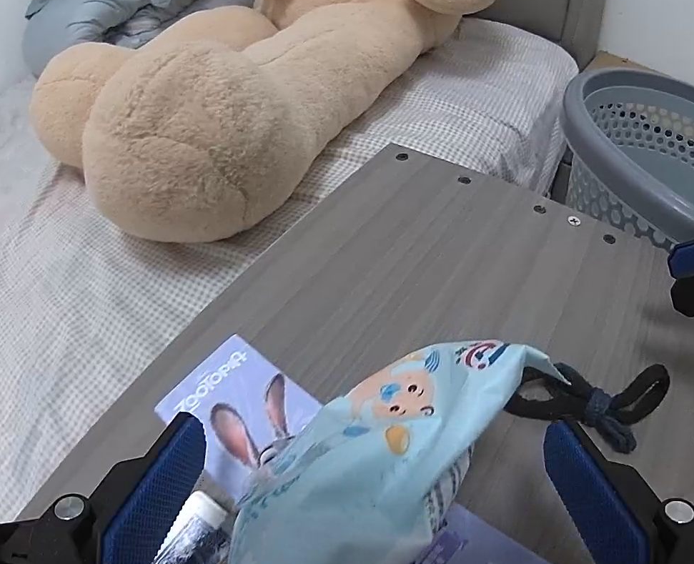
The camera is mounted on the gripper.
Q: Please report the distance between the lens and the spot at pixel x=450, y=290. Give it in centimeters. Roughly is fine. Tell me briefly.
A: The distance from the camera to the spot at pixel x=450, y=290 is 21 cm.
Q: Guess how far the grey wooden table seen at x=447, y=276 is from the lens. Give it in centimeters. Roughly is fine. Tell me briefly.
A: Measured from the camera, the grey wooden table seen at x=447, y=276 is 21 cm away.
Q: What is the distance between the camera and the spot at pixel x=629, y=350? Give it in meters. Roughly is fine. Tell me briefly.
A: Seen from the camera, the spot at pixel x=629, y=350 lies at a depth of 0.17 m.
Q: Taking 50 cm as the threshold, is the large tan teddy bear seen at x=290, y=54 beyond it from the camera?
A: No
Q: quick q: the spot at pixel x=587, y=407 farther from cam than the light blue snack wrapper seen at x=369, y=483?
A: Yes
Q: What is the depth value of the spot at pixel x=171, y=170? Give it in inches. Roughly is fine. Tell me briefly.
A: The distance between the lens and the spot at pixel x=171, y=170 is 11 in.
